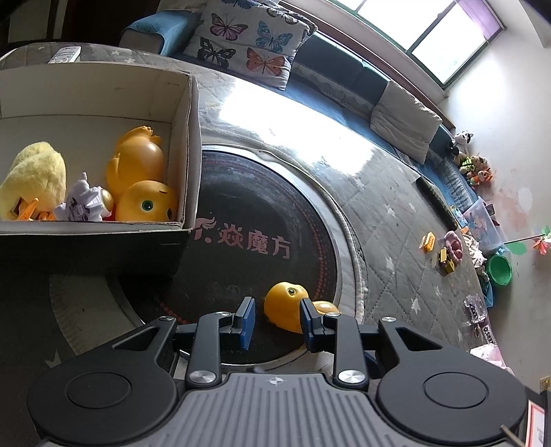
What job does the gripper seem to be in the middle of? Picking up a yellow toy
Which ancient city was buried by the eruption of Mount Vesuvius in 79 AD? Pompeii was buried by that eruption.
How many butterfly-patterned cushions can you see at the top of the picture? Just one
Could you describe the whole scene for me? A black gripper reaches over a dark grey surface with a round black mat and shiny yellow toys on it. An open box holding more toys sits to the left. Behind the surface are a blue couch with cushions, a window, and some colourful toys off to the right.
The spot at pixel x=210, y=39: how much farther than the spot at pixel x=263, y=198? 73.5 centimetres
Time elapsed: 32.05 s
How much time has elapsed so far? The elapsed time is 32.05 s.
